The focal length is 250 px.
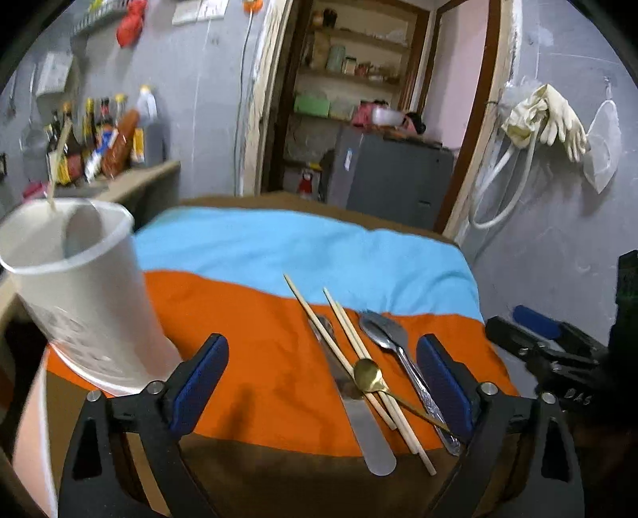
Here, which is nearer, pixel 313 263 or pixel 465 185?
pixel 313 263

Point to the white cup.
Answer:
(75,287)

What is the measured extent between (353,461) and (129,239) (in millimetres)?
187

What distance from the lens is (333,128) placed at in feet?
5.47

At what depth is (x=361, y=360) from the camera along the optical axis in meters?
0.19

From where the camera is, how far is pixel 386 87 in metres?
1.48

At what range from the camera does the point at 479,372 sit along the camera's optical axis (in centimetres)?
20.7

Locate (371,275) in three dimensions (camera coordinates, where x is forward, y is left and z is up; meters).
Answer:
(0.298, -0.063, -0.008)

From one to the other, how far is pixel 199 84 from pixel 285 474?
0.80 metres

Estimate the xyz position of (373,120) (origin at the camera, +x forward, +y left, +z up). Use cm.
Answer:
(114.8, -29.3, 81.9)

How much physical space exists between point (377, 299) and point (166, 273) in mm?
236

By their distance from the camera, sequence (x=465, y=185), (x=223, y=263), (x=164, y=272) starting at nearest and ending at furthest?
(x=164, y=272), (x=223, y=263), (x=465, y=185)

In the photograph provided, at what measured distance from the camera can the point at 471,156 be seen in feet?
2.13

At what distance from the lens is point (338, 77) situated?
1456 mm

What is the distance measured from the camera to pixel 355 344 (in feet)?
0.69

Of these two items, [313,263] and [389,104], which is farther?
[389,104]

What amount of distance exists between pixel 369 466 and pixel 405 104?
1987mm

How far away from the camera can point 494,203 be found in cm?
67.0
